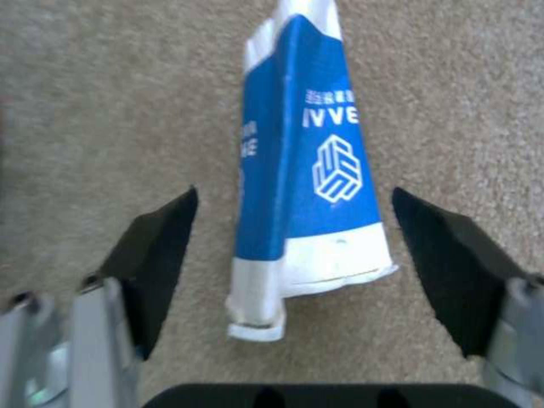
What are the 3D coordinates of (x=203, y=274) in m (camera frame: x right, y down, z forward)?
(-0.046, 0.038, 0.189)

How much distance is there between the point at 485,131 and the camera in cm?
16.9

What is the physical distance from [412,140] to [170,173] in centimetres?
16.3

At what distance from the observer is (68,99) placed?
0.21 m

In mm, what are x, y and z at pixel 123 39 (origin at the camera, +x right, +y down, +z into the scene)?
(-109, -90, 203)

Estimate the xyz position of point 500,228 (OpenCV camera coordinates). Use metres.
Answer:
(0.140, 0.012, 0.165)

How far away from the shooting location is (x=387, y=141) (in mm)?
175

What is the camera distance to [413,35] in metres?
0.18

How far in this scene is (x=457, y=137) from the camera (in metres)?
0.17

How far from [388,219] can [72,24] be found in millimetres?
252

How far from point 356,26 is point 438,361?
0.17 meters

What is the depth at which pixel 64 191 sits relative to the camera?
0.674 ft

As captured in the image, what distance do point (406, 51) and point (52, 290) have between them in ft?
0.92

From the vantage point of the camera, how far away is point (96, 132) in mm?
203

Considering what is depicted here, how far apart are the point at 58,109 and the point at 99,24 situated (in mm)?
57

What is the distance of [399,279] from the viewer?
0.563 ft

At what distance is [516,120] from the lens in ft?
0.55

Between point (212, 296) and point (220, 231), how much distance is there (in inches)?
1.33
